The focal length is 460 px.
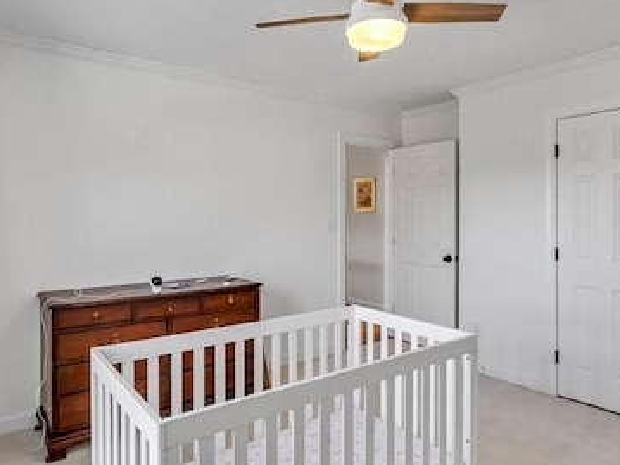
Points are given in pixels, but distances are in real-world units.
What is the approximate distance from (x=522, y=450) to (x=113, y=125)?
10.2ft

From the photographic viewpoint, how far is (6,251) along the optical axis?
104 inches

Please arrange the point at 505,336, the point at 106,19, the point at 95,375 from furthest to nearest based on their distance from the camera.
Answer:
the point at 505,336
the point at 106,19
the point at 95,375

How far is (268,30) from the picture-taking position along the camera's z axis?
8.37ft

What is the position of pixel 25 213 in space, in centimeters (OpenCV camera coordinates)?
(-169, -11, 271)

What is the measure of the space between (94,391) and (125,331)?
1031mm

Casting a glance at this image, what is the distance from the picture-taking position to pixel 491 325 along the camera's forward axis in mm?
3694

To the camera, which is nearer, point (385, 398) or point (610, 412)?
point (385, 398)

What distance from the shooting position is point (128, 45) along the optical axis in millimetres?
2781

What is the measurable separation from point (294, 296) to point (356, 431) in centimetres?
200

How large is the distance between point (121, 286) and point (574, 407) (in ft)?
10.1

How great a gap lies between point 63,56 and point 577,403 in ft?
13.1

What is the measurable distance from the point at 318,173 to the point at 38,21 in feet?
7.57

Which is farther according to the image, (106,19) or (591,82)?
(591,82)

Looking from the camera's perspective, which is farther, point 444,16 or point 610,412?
point 610,412

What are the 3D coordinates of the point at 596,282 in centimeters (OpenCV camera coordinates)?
(187, 33, 309)

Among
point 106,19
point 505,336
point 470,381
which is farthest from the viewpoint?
point 505,336

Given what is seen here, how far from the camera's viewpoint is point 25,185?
106 inches

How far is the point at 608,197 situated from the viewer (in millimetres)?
3009

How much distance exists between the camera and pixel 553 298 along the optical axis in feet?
10.8

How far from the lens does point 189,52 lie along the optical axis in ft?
9.53

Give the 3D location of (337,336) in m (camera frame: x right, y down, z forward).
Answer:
(0.14, 0.55, 2.47)

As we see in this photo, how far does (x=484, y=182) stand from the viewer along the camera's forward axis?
3.69m
